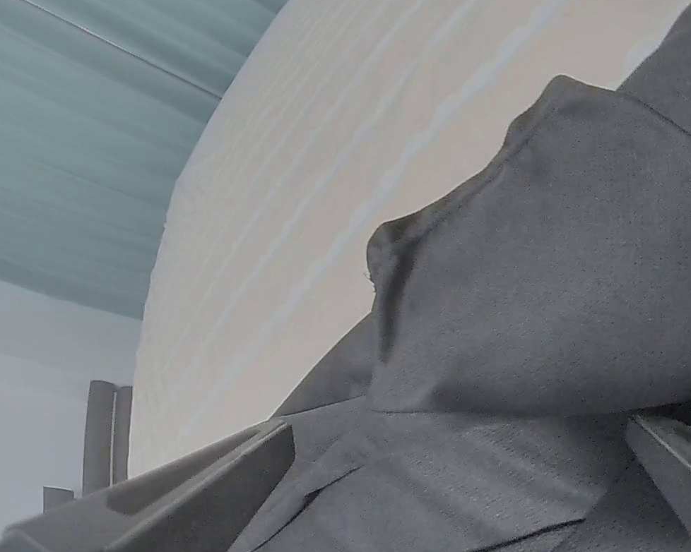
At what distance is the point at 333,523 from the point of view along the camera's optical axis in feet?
0.573

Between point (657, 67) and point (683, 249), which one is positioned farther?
point (657, 67)

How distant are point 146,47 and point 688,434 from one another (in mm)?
1752

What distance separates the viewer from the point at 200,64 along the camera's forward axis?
4.428ft

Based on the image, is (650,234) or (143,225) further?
(143,225)

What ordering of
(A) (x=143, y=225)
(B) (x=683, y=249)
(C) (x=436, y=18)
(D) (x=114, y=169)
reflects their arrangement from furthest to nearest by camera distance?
(A) (x=143, y=225) > (D) (x=114, y=169) > (C) (x=436, y=18) > (B) (x=683, y=249)

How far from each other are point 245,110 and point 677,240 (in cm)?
80.9

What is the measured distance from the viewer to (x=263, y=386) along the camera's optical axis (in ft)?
0.989

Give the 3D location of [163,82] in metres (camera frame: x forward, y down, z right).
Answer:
(1.372, -0.754, -0.785)

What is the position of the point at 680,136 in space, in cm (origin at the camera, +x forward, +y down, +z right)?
(8.0, -4.5, 10.5)

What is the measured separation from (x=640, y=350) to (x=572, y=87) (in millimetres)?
111

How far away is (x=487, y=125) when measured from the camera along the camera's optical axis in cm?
16.9

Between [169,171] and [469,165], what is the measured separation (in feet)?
5.941

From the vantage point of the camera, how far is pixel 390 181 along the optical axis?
0.743 ft

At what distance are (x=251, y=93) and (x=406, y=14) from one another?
56.4 centimetres

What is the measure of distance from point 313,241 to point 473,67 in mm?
172

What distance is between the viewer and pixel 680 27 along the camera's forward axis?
0.276ft

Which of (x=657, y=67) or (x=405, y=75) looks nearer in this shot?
(x=657, y=67)

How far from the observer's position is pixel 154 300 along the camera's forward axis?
1017mm

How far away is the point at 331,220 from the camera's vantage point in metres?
0.275

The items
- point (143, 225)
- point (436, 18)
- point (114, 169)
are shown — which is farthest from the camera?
point (143, 225)

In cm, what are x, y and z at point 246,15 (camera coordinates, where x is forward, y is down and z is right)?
(123.3, -97.3, -43.3)

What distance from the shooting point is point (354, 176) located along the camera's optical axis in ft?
0.873
